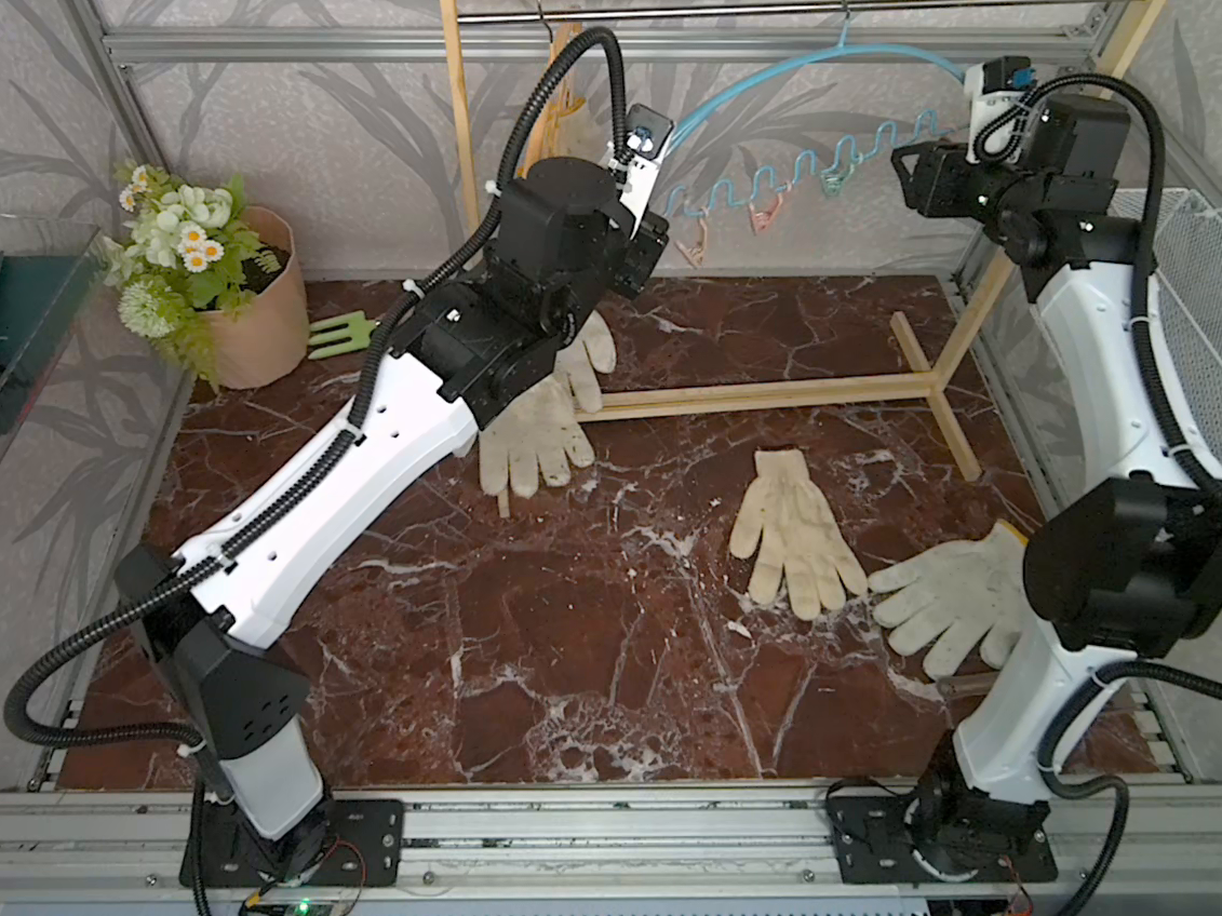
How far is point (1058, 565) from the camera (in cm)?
52.6
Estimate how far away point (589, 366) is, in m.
0.890
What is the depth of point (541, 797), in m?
0.785
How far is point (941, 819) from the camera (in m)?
0.676
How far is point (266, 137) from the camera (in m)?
1.081
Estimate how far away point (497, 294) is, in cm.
52.4
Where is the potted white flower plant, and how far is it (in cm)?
(215, 275), 89.0 cm
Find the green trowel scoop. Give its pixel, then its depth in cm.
(8, 321), 75.1 cm
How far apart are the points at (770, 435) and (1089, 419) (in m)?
0.510
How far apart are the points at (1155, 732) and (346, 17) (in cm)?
119.6
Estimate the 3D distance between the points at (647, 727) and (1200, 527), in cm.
52.4
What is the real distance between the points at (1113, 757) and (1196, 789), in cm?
11.7
